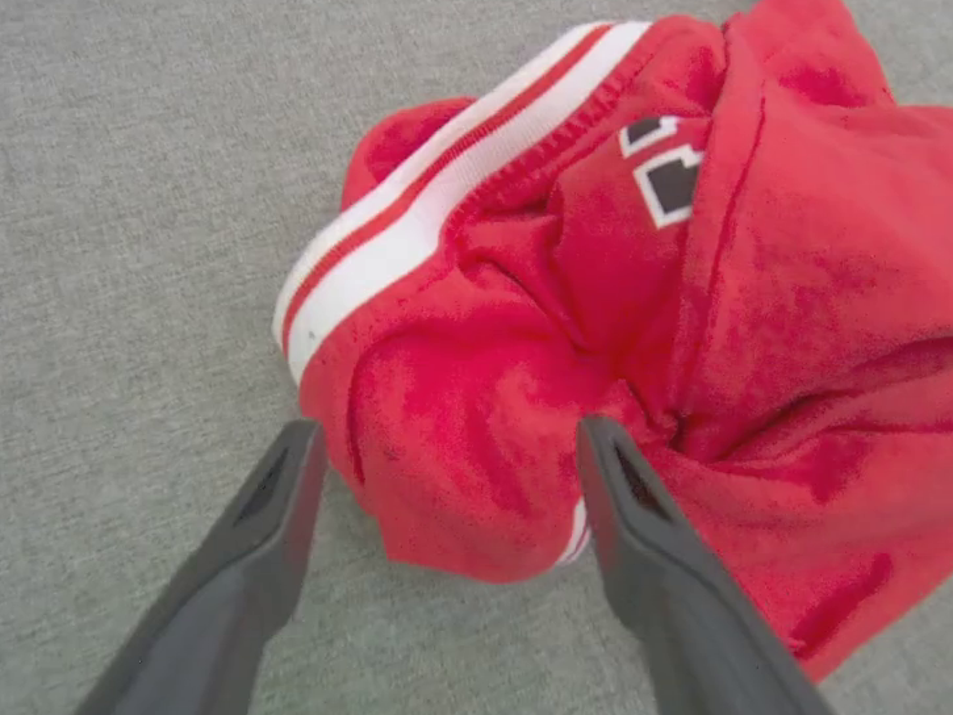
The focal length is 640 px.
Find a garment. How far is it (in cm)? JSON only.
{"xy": [688, 243], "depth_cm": 11.2}
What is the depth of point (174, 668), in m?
0.065
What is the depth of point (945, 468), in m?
0.122
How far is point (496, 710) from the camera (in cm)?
14.1
